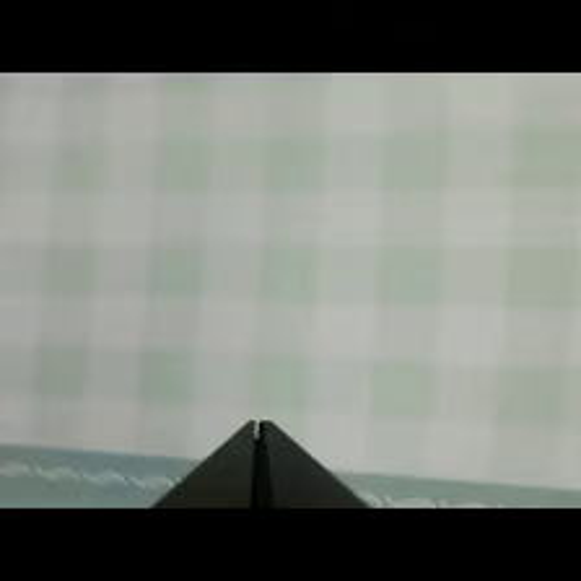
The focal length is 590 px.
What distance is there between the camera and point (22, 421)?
44.0 cm

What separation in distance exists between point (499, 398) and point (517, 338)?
0.132ft

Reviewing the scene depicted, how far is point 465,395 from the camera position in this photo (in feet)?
1.277

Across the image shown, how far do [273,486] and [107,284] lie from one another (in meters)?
0.309

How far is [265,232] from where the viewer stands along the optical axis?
0.412 metres

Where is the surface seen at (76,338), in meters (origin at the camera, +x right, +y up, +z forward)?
(-0.129, -0.012, 0.436)

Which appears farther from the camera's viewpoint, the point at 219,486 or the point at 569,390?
the point at 569,390

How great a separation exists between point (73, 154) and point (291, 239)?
17.2cm

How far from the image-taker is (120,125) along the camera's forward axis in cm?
42.6

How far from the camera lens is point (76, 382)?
435mm

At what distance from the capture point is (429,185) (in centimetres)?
39.0

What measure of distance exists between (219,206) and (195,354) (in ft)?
0.346

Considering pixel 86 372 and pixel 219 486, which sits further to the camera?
pixel 86 372

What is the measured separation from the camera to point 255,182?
0.411m

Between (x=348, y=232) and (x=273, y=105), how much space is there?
0.331 feet

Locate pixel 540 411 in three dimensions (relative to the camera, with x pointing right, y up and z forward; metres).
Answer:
(0.185, -0.057, 0.381)

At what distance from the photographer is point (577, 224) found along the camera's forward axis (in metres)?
0.376

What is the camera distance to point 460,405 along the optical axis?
0.390 m

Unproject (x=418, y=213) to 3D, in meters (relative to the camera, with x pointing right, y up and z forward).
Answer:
(0.110, 0.072, 0.392)

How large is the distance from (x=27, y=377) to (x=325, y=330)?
222 millimetres
